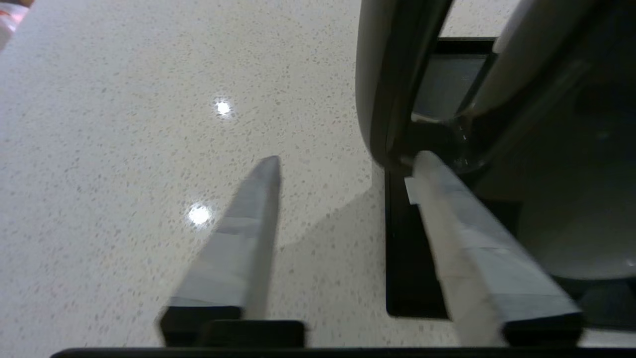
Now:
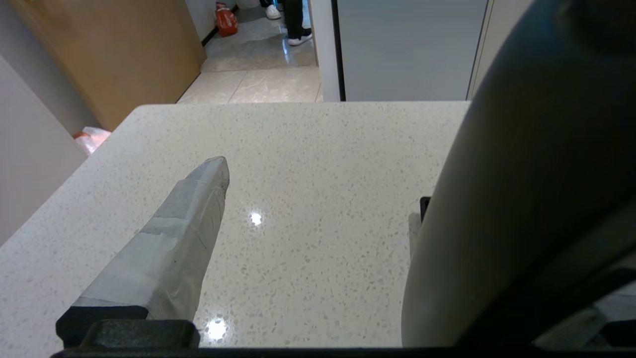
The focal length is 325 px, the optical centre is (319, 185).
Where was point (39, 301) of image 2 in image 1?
[25, 155]
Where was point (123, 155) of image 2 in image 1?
[66, 13]
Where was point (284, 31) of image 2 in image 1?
out of view
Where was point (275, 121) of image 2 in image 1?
out of view
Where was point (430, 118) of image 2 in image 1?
out of view
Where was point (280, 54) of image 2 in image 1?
out of view
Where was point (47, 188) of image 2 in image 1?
out of view
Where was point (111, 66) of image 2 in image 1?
out of view
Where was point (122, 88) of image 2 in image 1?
out of view
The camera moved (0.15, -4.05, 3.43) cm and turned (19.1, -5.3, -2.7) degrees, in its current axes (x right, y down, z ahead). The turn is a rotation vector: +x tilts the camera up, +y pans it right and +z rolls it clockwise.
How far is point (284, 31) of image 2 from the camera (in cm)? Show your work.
Same point in image 1: out of view, so can't triangulate
Depth ~ 284.7 cm
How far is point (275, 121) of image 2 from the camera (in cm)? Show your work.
Same point in image 1: out of view, so can't triangulate
Depth ~ 44.9 cm
